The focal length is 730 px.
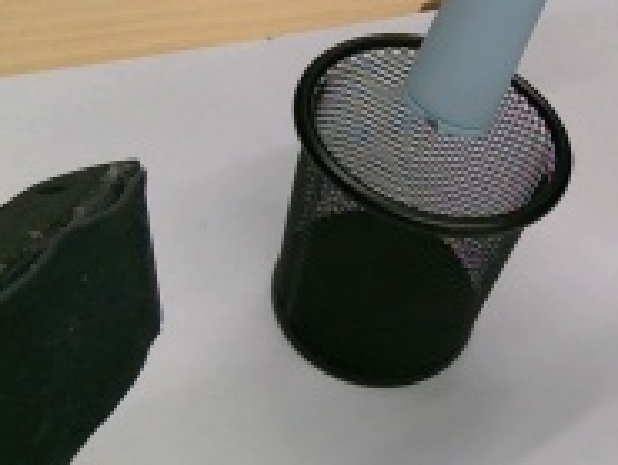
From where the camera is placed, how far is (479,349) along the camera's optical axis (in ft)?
0.947

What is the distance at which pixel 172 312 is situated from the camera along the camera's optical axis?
284mm

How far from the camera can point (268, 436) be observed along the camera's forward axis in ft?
0.845

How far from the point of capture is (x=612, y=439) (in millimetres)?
270

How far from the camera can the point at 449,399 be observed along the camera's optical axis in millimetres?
274

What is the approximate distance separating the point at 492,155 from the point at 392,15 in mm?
241

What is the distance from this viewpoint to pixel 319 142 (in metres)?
0.211

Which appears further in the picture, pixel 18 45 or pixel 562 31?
pixel 562 31

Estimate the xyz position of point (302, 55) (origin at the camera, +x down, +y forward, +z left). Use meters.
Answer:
(-0.096, 0.394, 0.003)

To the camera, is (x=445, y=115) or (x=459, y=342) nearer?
(x=445, y=115)

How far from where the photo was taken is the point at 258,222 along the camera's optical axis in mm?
316

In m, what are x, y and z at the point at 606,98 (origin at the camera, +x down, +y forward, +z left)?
(-0.081, 0.413, -0.180)

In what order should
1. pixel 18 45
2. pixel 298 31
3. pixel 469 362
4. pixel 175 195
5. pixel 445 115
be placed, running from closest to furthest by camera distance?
pixel 445 115 < pixel 469 362 < pixel 175 195 < pixel 18 45 < pixel 298 31

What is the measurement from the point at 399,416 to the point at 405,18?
0.842 feet

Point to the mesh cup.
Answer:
(422, 232)

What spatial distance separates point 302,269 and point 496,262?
0.066m

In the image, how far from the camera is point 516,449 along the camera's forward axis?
0.864 ft
